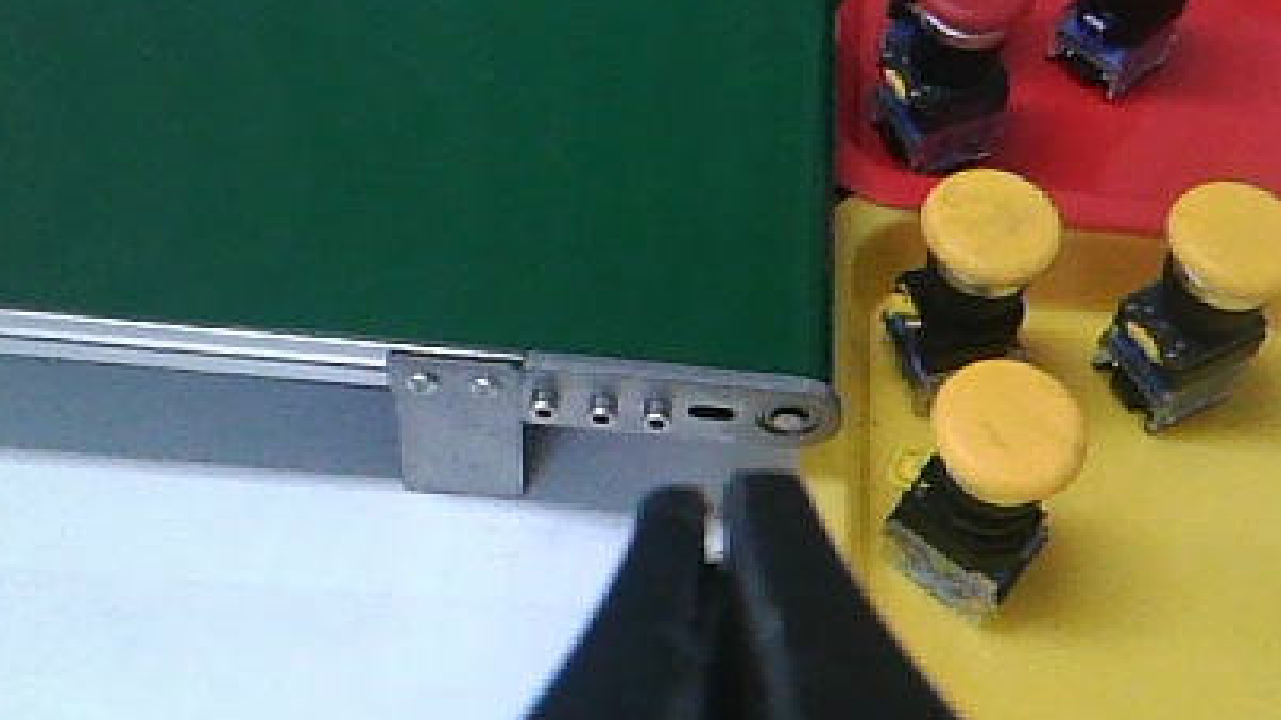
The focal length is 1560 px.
(1) To pick up the yellow button located at (1011, 422), how wide is it across? A rough figure will do.
Solution: Maybe 4 cm.
(2) distance camera the yellow button located at (1011, 422)
A rough figure will do.
Solution: It's about 38 cm away.
